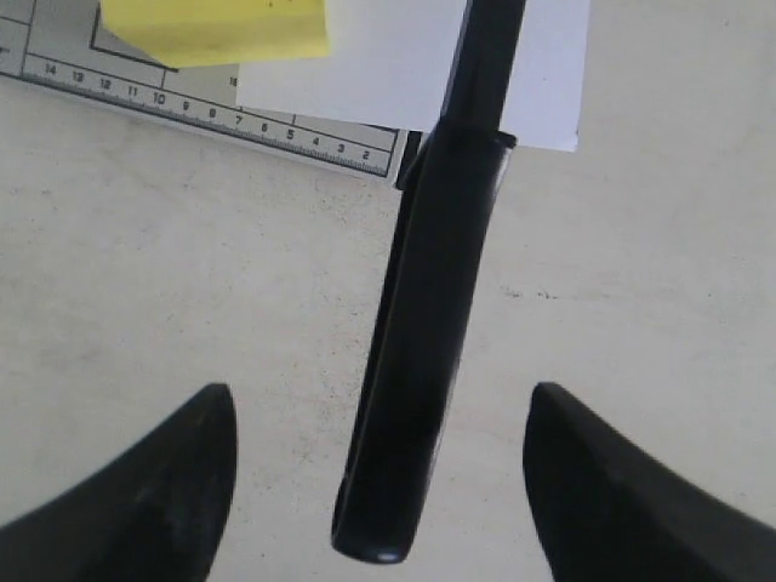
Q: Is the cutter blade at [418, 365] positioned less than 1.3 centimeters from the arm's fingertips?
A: Nope
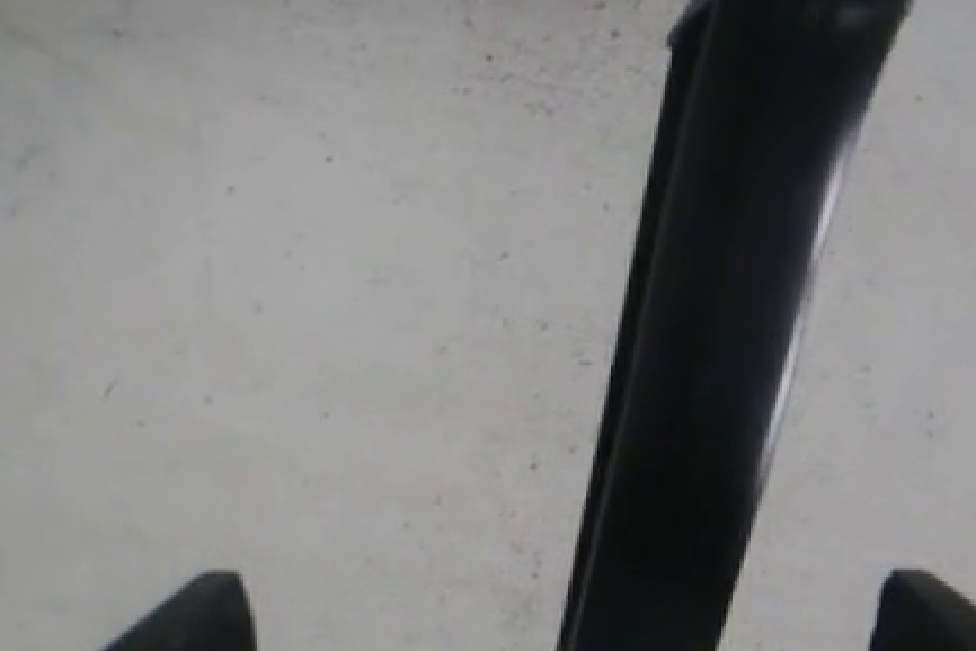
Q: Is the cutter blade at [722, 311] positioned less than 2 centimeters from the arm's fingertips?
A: Nope
